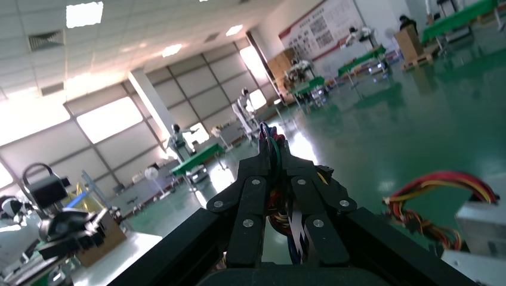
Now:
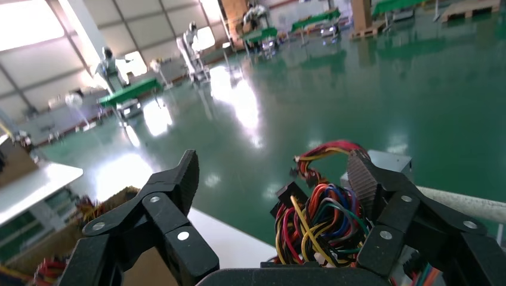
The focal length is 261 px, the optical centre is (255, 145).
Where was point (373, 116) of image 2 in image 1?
[452, 144]
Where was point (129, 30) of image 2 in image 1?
[191, 106]
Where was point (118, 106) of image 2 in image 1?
[187, 173]
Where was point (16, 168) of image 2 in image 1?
[111, 240]
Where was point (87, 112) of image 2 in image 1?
[162, 182]
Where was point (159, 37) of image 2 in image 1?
[216, 107]
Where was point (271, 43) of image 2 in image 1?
[320, 91]
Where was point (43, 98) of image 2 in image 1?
[128, 175]
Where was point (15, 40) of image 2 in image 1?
[109, 131]
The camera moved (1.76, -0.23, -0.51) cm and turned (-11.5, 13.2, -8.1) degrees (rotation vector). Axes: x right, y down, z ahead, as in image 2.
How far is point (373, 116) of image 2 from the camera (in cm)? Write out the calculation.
Same point in image 1: (452, 144)
Lens distortion: small
Corrected for the turn = (452, 144) rotated by (11.5, -13.2, 8.1) degrees = (374, 115)
Parallax in x = 374 - 373 = 1 px, too small to triangulate
Depth by eye ≈ 279.8 cm
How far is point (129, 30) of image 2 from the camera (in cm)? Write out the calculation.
Same point in image 1: (191, 106)
Lens distortion: small
Corrected for the turn = (191, 106) rotated by (11.5, -13.2, 8.1) degrees = (127, 29)
Parallax in x = 127 - 129 = -2 px, too small to triangulate
Depth by eye ≈ 769.1 cm
